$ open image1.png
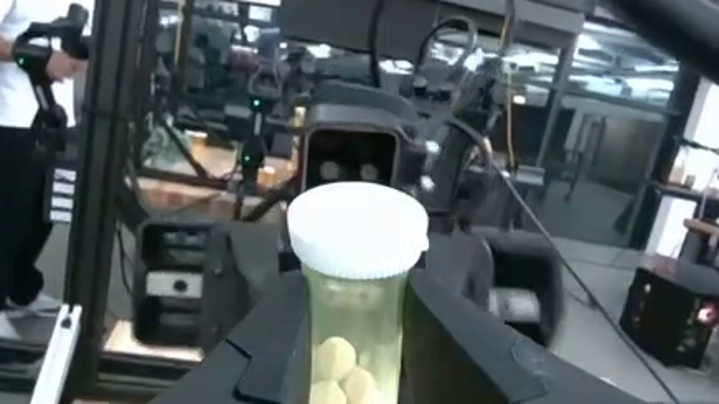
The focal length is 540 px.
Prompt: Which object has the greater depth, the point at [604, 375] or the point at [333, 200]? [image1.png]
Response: point at [604, 375]

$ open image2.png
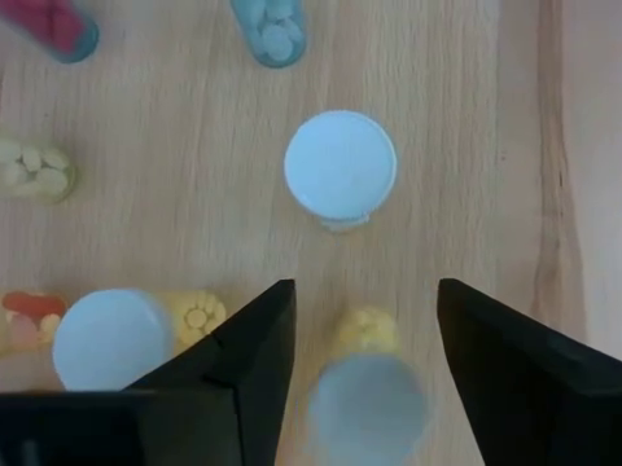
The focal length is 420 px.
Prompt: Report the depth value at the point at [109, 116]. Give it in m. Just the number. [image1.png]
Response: 0.48

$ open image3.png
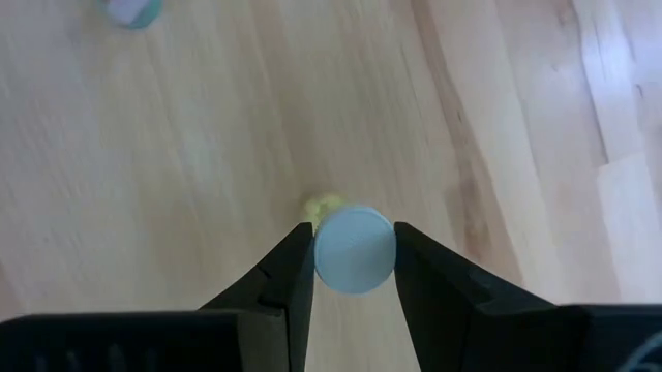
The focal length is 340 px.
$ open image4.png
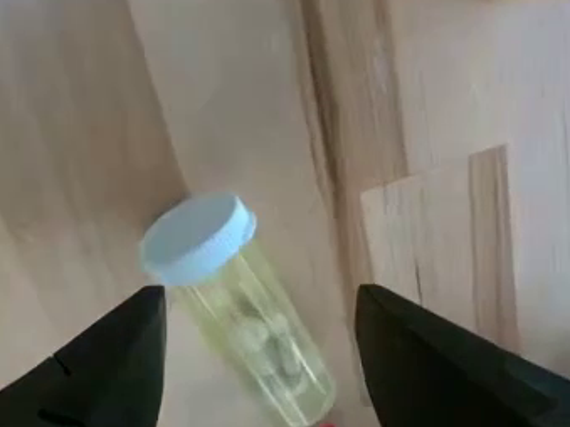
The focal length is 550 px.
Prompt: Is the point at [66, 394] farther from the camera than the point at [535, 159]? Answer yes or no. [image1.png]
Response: No

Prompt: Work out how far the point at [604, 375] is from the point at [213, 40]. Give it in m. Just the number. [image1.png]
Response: 3.27

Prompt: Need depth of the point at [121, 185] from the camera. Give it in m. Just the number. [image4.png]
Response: 0.13

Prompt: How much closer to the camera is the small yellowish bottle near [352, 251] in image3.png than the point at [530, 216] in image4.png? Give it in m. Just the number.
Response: 0.07

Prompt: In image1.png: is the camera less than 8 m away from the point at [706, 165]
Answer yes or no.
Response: Yes

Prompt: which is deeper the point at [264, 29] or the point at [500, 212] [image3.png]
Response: point at [500, 212]

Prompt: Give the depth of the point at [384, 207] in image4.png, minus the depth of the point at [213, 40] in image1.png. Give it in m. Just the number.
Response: -3.67

